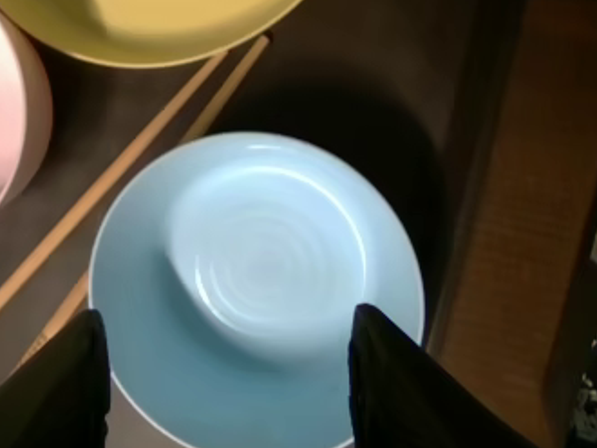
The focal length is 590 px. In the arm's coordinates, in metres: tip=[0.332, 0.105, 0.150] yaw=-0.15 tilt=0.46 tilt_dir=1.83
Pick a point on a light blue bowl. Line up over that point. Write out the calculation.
Light blue bowl: at (252, 237)
Spot straight below the gripper: (291, 223)
Gap right in the picture ≈ -0.017 m
Gap up in the picture ≈ -0.007 m
Picture right, in the arm's axes = (cos(yaw), sin(yaw)) = (cos(-0.15), sin(-0.15)) = (0.989, -0.149)
Picture up, in the arm's axes = (-sin(yaw), cos(yaw)) = (0.149, 0.989)
Move = gap right · picture right + gap up · picture up = -0.017 · (0.989, -0.149) + (-0.007) · (0.149, 0.989) = (-0.018, -0.004) m
New position = tip + move = (0.332, 0.105) + (-0.018, -0.004) = (0.314, 0.101) m
Length of the move = √((-0.018)² + (-0.004)²) = 0.018 m
Lined up already (within 0.02 m)? 0.018 < 0.02, so yes
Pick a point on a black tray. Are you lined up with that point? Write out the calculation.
Black tray: at (373, 82)
Spot straight below the gripper: (291, 223)
Gap right in the picture ≈ 0.032 m
Gap up in the picture ≈ 0.060 m
Picture right, in the arm's axes = (cos(yaw), sin(yaw)) = (cos(-0.15), sin(-0.15)) = (0.989, -0.149)
Picture up, in the arm's axes = (-sin(yaw), cos(yaw)) = (0.149, 0.989)
Move = gap right · picture right + gap up · picture up = 0.032 · (0.989, -0.149) + 0.060 · (0.149, 0.989) = (0.041, 0.055) m
New position = tip + move = (0.332, 0.105) + (0.041, 0.055) = (0.373, 0.160) m
Length of the move = √(0.041² + 0.055²) = 0.069 m
Lined up (within 0.02 m)? 0.069 ≥ 0.02, so no
